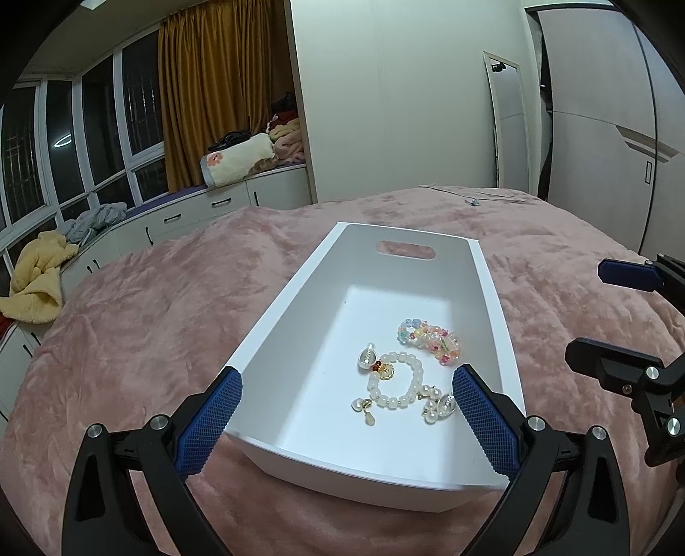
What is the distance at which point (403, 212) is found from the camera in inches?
24.56

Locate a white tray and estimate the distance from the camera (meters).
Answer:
(274,304), 0.199 meters

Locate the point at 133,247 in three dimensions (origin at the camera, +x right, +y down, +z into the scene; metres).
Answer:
(-1.455, -0.328, 1.360)

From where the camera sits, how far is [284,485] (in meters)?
0.167

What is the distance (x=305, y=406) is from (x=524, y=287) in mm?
381

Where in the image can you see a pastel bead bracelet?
(428,340)

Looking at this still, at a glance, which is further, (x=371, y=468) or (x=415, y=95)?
(x=415, y=95)

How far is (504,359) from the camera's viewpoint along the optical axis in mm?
146

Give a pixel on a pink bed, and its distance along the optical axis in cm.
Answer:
(141, 308), 40.9 cm

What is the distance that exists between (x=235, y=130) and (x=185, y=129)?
0.403 meters

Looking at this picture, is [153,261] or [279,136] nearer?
[153,261]

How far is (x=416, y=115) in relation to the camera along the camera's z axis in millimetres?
1128

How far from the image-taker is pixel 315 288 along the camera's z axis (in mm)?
251

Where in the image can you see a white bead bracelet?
(396, 381)

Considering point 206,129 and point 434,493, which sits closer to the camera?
point 434,493

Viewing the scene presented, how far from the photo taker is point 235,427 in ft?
0.448

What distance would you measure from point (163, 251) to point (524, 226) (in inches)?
36.78

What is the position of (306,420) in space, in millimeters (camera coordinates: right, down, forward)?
(-35, 115, 221)

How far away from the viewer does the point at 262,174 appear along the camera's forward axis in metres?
1.383

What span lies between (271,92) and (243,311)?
6.470ft

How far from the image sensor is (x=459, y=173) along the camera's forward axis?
1377 millimetres
